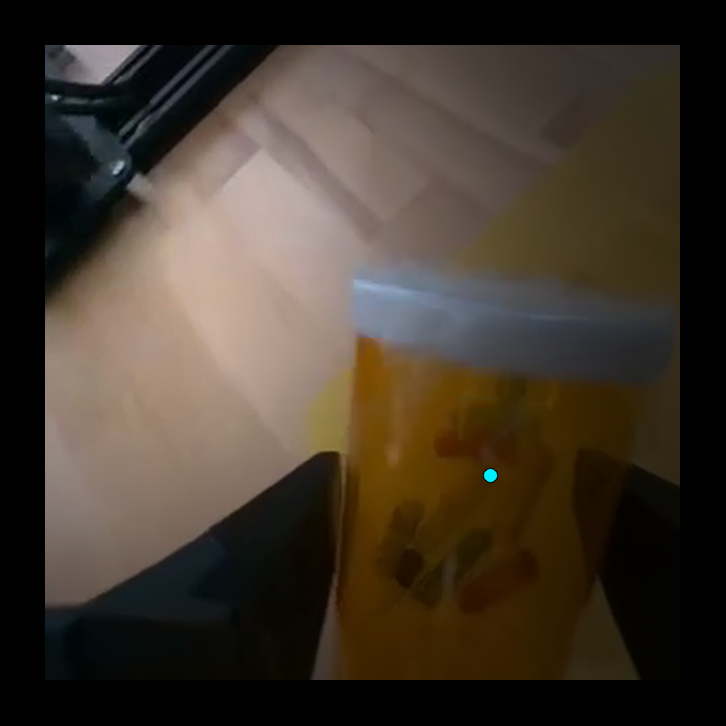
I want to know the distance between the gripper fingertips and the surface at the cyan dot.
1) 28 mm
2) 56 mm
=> 1
